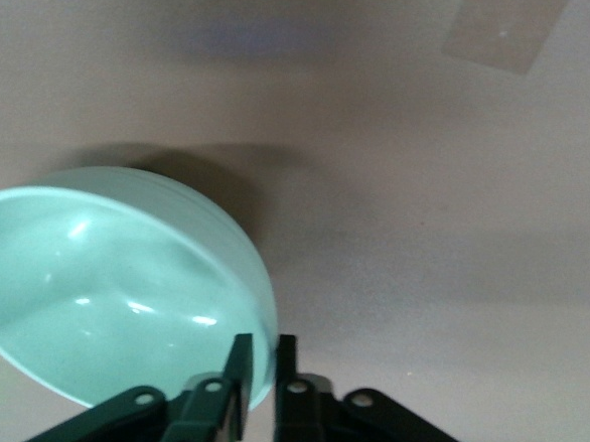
### Can you tell how far the bowl at (108,296) is from the camera (metres)?
The camera is separated from the bowl at (108,296) by 0.200 m.

### Report the depth value at the spot at (360,204). (Unit: metres)
In camera coordinates, the spot at (360,204) has a depth of 0.170 m.

### Based on this photo, what's the distance between the spot at (8,339) and the spot at (306,111) (metres)?
The vector from the spot at (8,339) to the spot at (306,111) has a length of 0.165 m.

### From where this photo was taken, how far away is the spot at (271,140) (metres)?
The distance between the lens and the spot at (271,140) is 0.157 m.

### Say the depth of the spot at (395,161). (Unit: metres)
The z-distance from the camera to the spot at (395,161) is 0.156 m.

### Who's closer to the camera, the spot at (8,339) or the spot at (306,111)?
Of the spot at (8,339) and the spot at (306,111), nearest the camera position is the spot at (306,111).

### depth from camera for the spot at (430,11)
(Unit: metres)
Relative to the camera, the spot at (430,11) sits at a depth of 0.123 m.

